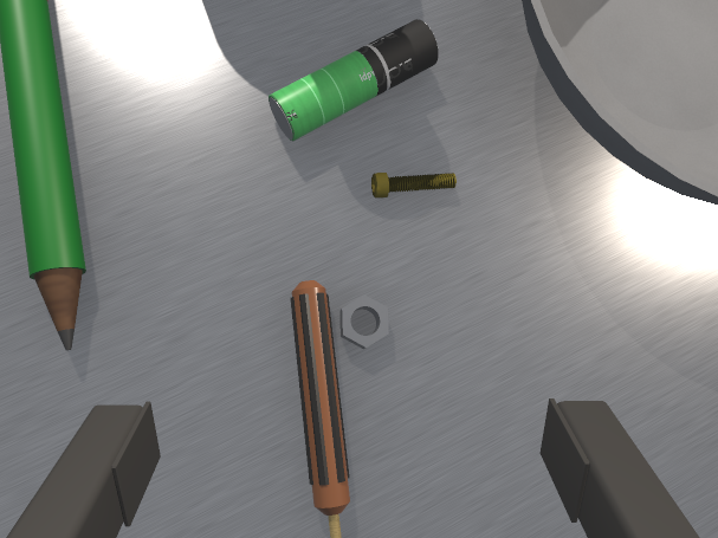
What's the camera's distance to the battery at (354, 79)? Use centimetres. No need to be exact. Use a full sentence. Measured from the camera, the battery at (354, 79) is 20 cm away.
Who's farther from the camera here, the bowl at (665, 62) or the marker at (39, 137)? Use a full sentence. In this photo, of the bowl at (665, 62) and the marker at (39, 137), the more distant one is the bowl.
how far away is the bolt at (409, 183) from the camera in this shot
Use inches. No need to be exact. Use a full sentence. Along the camera's viewing axis, the bolt at (409, 183) is 8 in out.
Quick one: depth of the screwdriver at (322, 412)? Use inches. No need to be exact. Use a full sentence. Relative to the camera, the screwdriver at (322, 412) sits at a depth of 7 in.
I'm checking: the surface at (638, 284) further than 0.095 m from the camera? Yes
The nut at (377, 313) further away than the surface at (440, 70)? No
